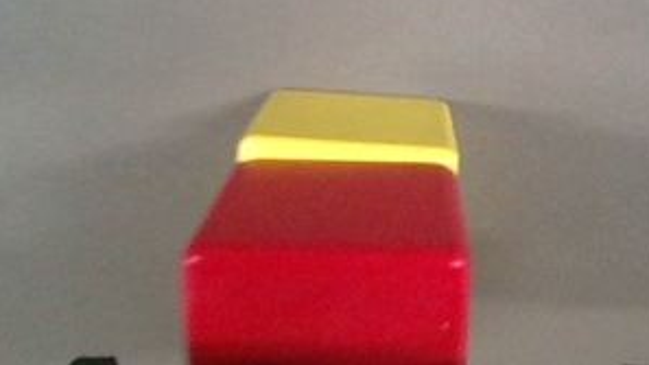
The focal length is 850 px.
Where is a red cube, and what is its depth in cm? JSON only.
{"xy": [326, 304], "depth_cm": 14.9}
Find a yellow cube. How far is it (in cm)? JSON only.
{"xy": [350, 125], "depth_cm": 21.2}
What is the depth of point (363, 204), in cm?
17.0
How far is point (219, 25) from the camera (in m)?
0.24
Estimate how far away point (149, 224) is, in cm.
25.1
